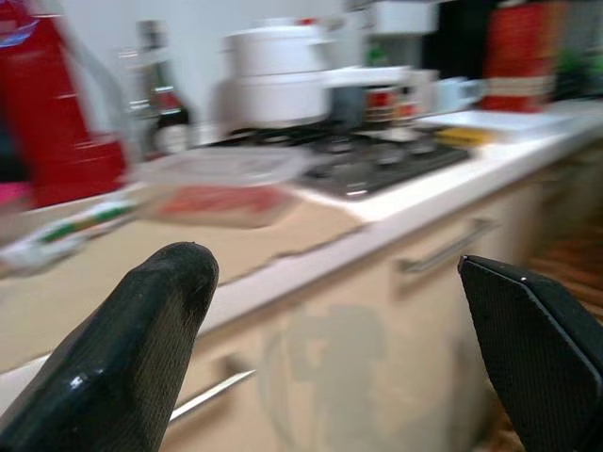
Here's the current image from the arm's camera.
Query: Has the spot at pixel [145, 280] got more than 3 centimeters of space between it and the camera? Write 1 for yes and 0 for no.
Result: 1
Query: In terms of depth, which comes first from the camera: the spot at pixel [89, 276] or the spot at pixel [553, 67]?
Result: the spot at pixel [89, 276]
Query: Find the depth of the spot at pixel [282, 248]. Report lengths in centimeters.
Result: ~34.1 centimeters
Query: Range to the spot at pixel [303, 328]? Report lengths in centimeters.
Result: ~38.8 centimeters
